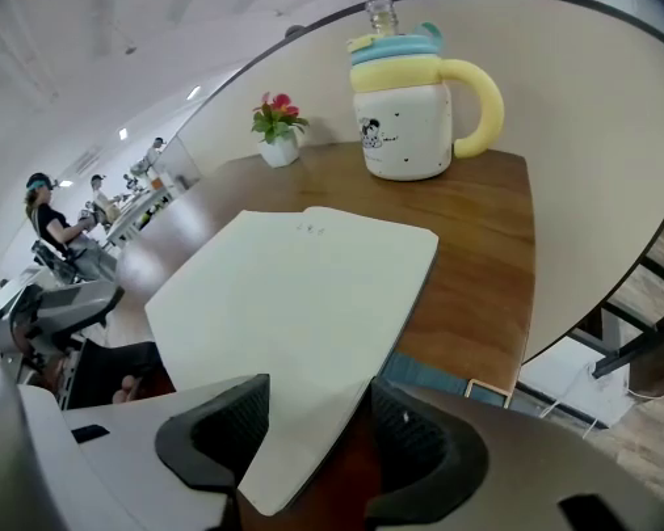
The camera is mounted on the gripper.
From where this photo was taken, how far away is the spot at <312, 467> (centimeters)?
about 8.4 cm
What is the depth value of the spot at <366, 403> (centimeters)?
about 10.9 cm
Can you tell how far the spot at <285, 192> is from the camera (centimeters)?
about 31.3 cm
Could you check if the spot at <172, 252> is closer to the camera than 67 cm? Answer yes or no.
yes
